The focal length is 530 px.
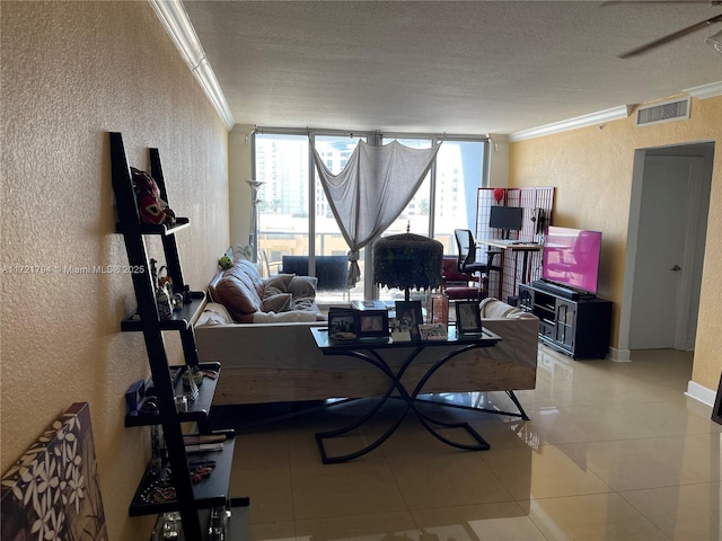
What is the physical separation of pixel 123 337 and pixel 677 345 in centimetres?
564

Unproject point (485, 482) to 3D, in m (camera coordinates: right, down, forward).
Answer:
(0.68, 1.16, 2.88)

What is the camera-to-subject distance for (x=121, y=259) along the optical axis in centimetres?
182

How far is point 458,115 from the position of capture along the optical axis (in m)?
5.61

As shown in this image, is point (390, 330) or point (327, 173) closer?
point (390, 330)

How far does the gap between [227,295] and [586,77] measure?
9.92ft

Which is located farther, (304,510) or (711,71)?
(711,71)

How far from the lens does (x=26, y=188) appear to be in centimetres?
114

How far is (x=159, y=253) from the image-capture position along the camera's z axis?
2477mm

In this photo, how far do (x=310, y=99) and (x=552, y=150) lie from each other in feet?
10.2

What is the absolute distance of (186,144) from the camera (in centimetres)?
327

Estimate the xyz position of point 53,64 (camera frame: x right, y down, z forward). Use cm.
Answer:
(-74, -49, 126)

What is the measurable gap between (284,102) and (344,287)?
298 cm

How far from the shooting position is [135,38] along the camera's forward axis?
6.76ft

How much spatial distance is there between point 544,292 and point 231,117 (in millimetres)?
4016

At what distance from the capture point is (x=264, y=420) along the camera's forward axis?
361cm

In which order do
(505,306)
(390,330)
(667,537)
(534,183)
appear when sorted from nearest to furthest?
(667,537)
(390,330)
(505,306)
(534,183)

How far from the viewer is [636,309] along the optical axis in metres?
5.48

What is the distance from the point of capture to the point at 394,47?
10.3 ft

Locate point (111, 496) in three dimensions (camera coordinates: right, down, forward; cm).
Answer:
(-80, 72, 169)

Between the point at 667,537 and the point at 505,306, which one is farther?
the point at 505,306

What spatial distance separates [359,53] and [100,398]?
253cm

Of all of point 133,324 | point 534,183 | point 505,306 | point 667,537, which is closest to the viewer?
point 133,324
